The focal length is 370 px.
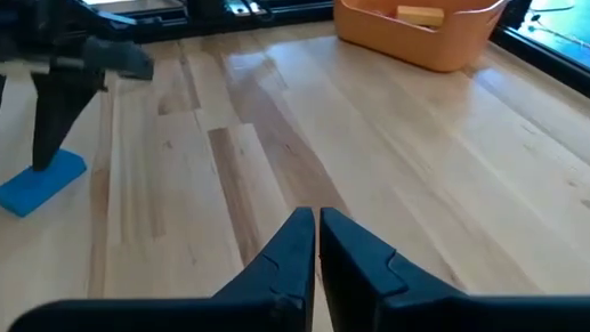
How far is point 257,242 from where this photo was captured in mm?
260

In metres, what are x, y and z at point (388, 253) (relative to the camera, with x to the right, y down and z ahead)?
(0.019, 0.018, 0.076)

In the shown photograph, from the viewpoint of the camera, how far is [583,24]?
9.089ft

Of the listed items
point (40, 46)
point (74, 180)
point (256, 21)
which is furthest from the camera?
point (256, 21)

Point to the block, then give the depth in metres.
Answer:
(39,185), 0.280 metres

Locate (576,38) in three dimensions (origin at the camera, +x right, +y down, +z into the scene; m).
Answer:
(1.960, -0.891, 2.599)

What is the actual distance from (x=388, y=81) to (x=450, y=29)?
0.279ft

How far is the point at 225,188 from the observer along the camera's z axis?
0.978ft

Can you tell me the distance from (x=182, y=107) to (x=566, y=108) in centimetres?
40.4

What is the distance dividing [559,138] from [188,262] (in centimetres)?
35.2

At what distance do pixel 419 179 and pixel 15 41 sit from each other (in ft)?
1.012

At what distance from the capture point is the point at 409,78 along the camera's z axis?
1.434ft

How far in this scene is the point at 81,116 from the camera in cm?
36.6

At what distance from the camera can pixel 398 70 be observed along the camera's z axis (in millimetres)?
451

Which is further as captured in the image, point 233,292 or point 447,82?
point 447,82

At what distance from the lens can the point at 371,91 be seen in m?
0.412

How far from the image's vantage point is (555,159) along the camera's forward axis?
333 mm

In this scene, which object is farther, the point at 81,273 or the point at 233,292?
the point at 81,273
